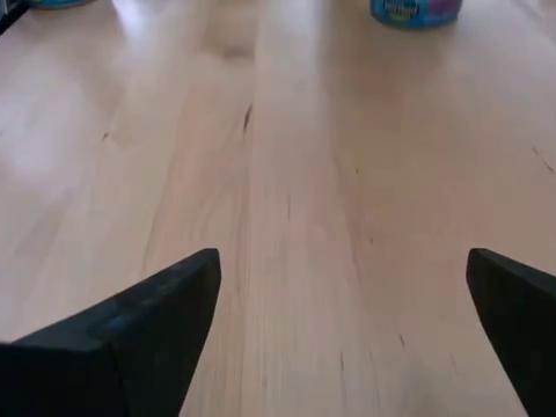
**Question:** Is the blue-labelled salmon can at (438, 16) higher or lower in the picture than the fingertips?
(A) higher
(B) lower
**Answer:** A

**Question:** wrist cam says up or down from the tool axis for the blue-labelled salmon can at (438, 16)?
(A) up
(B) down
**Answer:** A

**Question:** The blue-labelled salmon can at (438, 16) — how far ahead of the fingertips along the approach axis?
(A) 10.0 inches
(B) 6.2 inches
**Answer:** A

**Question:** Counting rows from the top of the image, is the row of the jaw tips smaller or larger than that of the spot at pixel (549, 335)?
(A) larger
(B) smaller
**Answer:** B

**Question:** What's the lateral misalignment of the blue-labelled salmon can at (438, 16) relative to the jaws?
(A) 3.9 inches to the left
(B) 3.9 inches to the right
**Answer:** B

